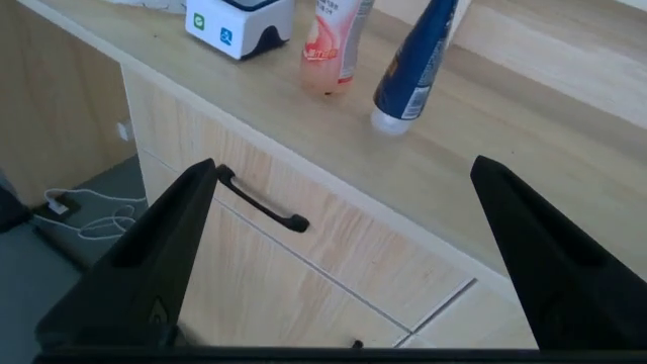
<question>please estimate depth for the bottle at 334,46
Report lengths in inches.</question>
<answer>15 inches</answer>
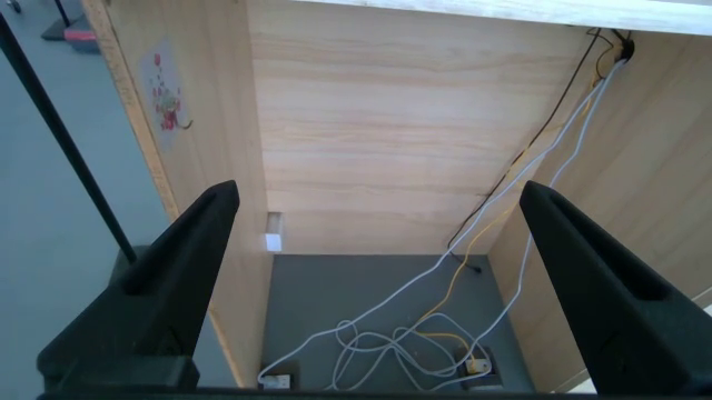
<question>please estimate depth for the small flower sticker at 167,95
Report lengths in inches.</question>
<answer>13 inches</answer>
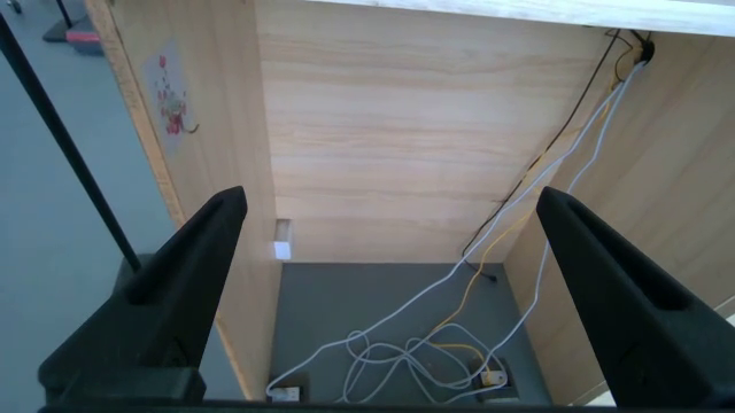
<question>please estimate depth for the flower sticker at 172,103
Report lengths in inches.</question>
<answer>13 inches</answer>
